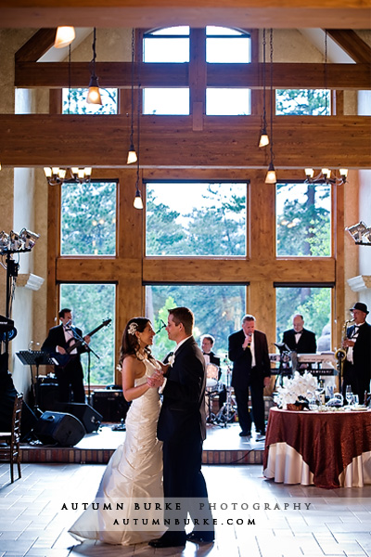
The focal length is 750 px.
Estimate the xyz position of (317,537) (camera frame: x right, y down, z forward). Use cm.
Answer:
(100, 197, 571)

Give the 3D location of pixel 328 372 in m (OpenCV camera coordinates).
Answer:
(2.06, 1.35, 10.80)

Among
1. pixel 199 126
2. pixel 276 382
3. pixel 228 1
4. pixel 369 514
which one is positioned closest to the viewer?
pixel 228 1

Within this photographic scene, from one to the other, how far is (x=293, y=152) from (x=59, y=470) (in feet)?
17.6

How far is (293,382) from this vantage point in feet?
26.5

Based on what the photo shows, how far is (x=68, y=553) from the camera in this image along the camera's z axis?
5.30 metres

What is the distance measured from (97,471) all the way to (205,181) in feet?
22.5

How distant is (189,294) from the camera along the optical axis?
14.1 m

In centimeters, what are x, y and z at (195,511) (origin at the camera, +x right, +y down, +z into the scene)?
(7, 171, 553)

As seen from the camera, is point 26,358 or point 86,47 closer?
point 26,358

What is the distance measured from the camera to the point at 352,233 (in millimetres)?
11516

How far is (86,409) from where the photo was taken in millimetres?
10844

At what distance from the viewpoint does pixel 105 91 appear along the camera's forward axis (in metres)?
14.3

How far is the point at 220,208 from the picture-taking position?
46.6 ft

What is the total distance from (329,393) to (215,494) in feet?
6.45

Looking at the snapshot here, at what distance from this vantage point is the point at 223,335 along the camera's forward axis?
14203 millimetres

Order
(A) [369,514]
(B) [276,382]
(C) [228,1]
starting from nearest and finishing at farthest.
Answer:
(C) [228,1] < (A) [369,514] < (B) [276,382]

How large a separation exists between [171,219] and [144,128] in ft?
12.0

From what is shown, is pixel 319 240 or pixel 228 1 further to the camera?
pixel 319 240

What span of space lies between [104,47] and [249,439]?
8.07 meters

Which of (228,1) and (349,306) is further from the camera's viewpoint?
(349,306)

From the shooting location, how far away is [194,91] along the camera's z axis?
10.9m

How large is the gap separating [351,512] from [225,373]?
7068 millimetres
